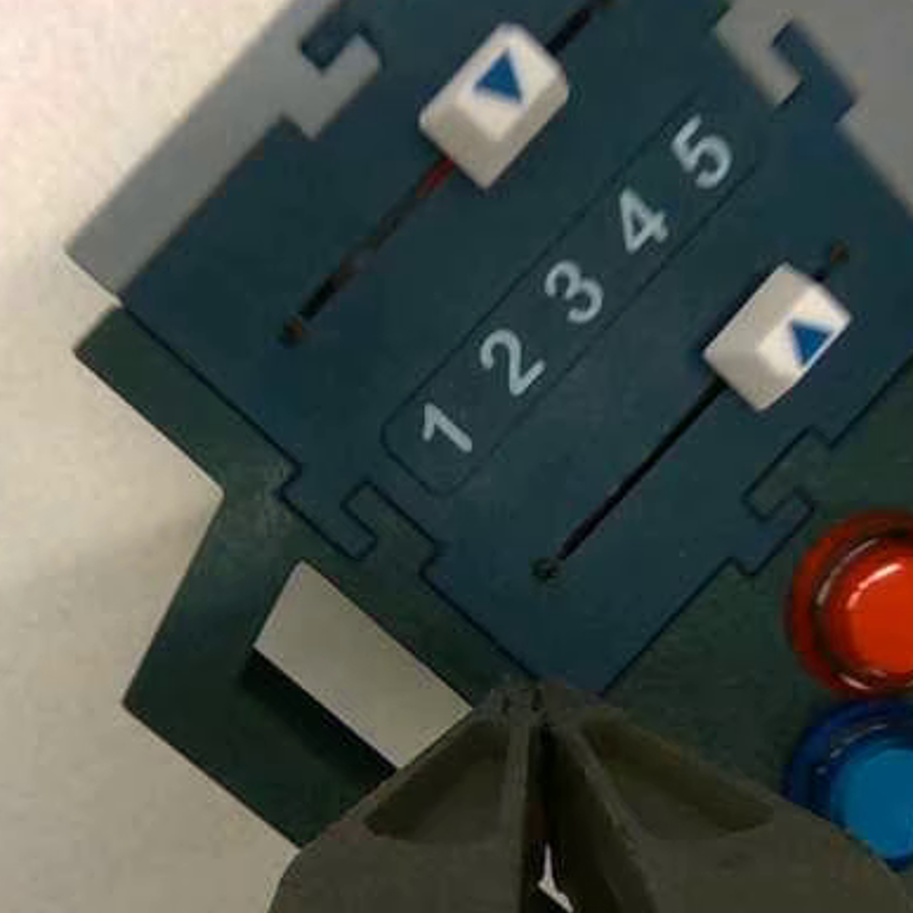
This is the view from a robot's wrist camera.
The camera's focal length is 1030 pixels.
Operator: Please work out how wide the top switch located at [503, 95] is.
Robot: ~0.014 m
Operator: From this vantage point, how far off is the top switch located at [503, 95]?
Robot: ~0.143 m
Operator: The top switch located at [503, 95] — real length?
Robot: ~0.020 m
